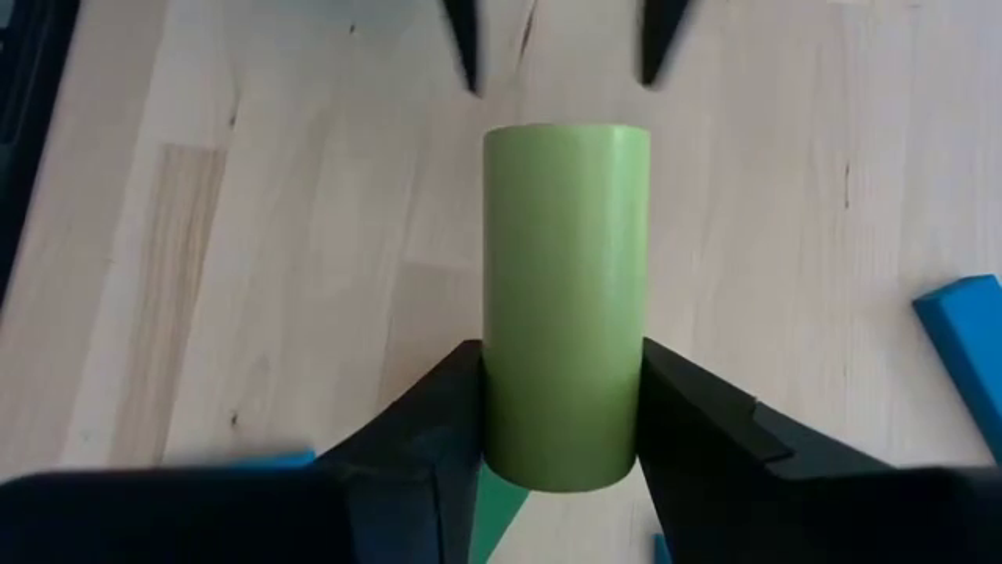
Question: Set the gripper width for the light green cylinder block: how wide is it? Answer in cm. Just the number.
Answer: 2.8

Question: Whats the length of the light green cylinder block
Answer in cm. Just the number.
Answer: 6.0

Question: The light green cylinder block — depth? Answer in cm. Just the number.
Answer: 8.1

